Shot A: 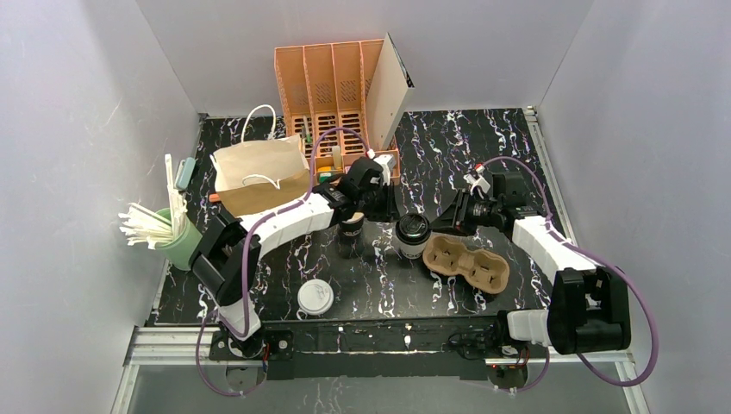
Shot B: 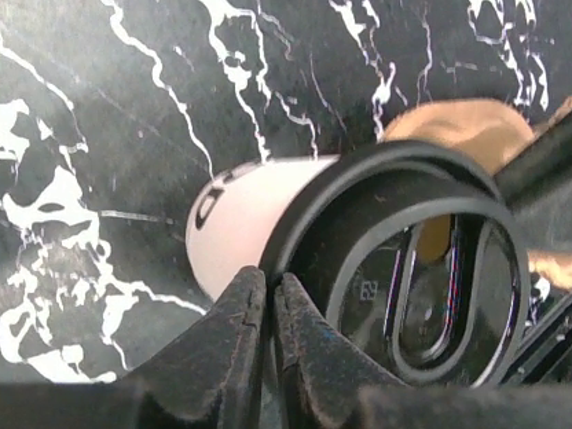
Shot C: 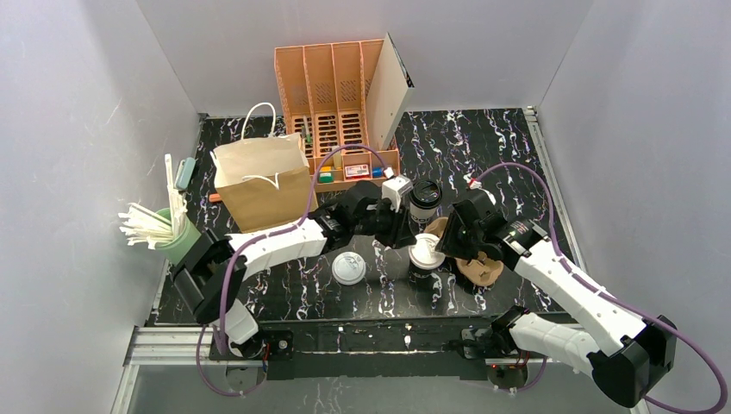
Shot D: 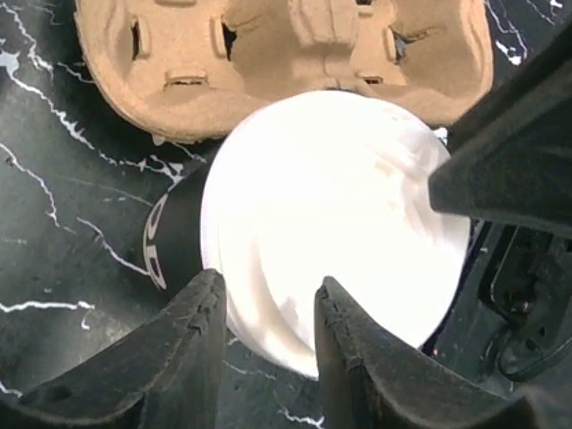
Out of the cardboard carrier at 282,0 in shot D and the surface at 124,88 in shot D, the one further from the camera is the cardboard carrier at 282,0 in shot D.
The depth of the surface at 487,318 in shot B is 168 mm.
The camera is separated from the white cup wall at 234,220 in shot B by 195 mm.
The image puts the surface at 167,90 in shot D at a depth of 260 mm.
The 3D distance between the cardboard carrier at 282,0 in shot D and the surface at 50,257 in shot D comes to 146 mm.
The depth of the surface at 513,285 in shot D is 375 mm.
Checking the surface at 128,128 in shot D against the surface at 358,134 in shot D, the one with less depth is the surface at 358,134 in shot D.
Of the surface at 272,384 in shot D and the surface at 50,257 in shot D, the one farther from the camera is the surface at 272,384 in shot D.
